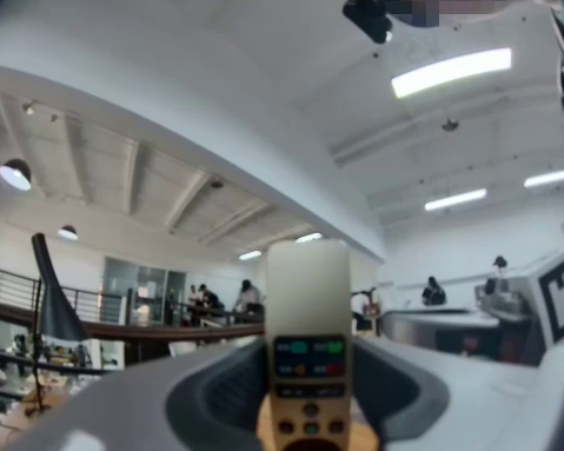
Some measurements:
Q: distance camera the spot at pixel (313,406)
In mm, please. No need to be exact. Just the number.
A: 68
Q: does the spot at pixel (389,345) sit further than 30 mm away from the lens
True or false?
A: true
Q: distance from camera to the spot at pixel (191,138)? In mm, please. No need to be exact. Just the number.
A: 1131
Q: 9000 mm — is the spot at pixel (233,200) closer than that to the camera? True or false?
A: true
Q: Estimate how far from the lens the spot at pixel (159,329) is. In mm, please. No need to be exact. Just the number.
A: 749
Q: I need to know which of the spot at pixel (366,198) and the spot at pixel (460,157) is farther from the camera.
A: spot at pixel (366,198)
